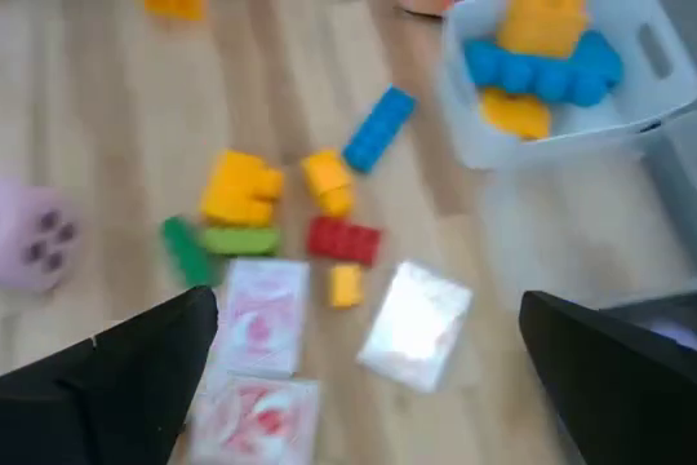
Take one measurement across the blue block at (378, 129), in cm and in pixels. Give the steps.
Actual size ≈ 3.5 cm
Endpoints: (364, 119), (393, 141)
Size in the image = √((393 − 364)² + (141 − 119)²) = 36 px
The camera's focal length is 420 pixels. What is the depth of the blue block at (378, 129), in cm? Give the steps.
Distance = focal length × actual size ÷ size in the image = 420 × 3.5 ÷ 36 = 40.8 cm
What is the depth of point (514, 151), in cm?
35.8
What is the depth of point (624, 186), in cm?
40.8
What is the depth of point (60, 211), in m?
0.335
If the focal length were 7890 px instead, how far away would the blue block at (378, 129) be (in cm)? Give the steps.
Distance = focal length × actual size ÷ size in the image = 7890 × 3.5 ÷ 36 = 767.1 cm
